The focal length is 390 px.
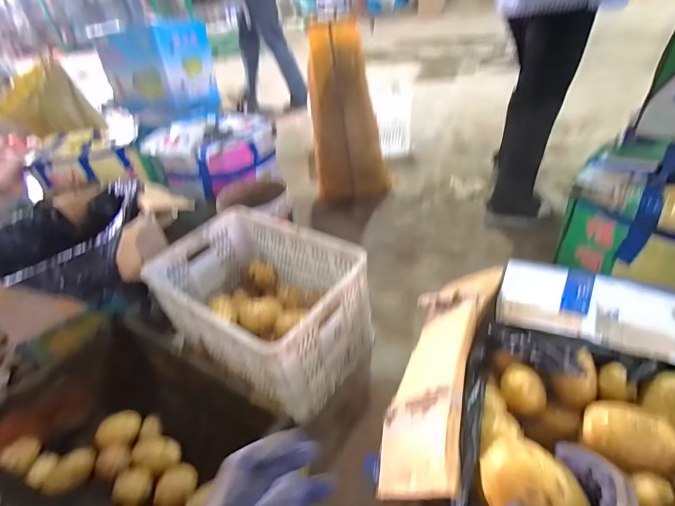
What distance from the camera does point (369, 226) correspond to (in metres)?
1.483

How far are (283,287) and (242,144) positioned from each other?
594mm

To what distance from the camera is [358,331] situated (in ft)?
3.317

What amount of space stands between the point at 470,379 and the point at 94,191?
129.7cm

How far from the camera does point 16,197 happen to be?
4.939 ft

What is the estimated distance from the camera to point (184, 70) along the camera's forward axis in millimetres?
1696

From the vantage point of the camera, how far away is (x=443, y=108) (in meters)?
2.280

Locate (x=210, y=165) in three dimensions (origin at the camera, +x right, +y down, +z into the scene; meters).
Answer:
(-0.464, -0.322, 1.417)

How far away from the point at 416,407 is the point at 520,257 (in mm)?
930

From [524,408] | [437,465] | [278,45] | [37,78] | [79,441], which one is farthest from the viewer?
[278,45]

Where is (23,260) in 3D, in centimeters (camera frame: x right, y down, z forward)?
(-93.9, 2.3, 115.6)

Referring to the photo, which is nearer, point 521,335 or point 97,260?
point 521,335

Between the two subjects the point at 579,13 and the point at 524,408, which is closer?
the point at 524,408

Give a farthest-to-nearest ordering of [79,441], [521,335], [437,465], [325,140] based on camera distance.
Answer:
[325,140] → [79,441] → [521,335] → [437,465]

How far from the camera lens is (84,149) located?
1568 millimetres

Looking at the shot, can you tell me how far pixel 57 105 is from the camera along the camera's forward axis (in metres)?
1.716

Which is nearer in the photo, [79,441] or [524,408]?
[524,408]

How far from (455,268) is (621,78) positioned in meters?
1.871

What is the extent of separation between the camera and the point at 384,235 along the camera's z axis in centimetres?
143.4

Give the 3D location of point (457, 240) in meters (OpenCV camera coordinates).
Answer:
(0.421, -0.043, 1.353)

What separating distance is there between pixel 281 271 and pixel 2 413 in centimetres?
71.2

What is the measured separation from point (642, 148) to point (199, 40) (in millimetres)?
1761

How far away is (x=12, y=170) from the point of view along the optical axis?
1.520 m
